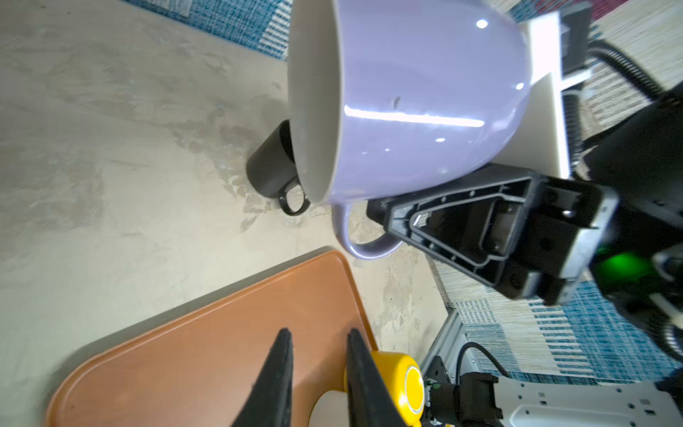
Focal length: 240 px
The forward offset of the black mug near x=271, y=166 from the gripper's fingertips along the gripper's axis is 26.8 centimeters.
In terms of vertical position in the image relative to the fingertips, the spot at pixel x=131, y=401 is further down.
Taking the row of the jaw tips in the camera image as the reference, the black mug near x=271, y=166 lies above it.
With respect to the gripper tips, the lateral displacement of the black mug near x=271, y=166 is 7.6 centimeters left.
